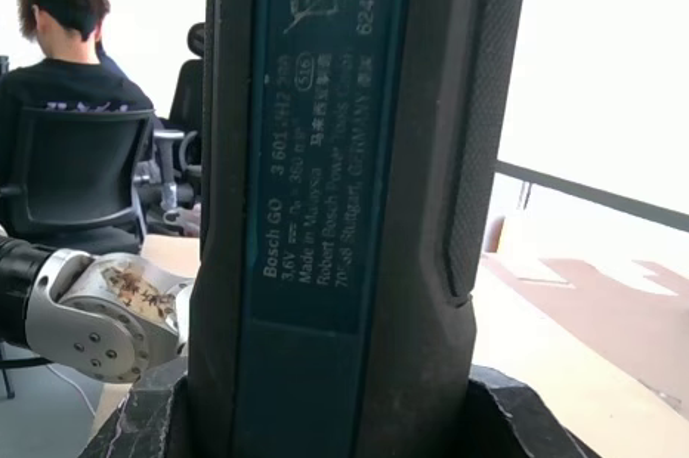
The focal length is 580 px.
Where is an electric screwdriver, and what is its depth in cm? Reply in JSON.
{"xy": [357, 92], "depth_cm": 5.8}
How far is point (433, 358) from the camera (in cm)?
6.7
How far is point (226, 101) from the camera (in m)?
0.06
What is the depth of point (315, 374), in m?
0.07
